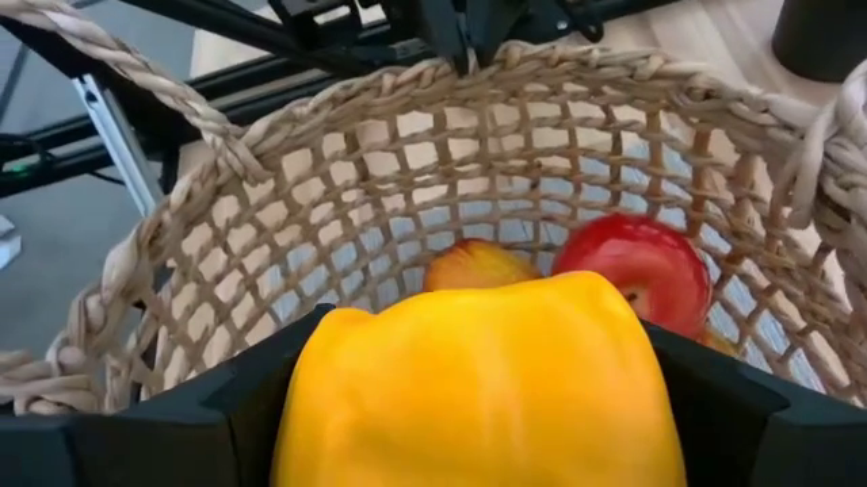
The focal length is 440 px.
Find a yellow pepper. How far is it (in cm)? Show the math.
Position in the image: (480, 387)
Edge pixels: (291, 379), (663, 379)
Apparent size = 663 − 291 = 372 px
True size ≈ 6.2 cm
Depth = focal length × true size ÷ apparent size = 440 × 6.2 ÷ 372 = 7.3 cm
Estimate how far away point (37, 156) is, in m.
0.494
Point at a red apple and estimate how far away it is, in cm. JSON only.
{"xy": [627, 248], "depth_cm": 21.4}
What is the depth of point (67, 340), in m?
0.155
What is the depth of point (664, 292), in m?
0.209
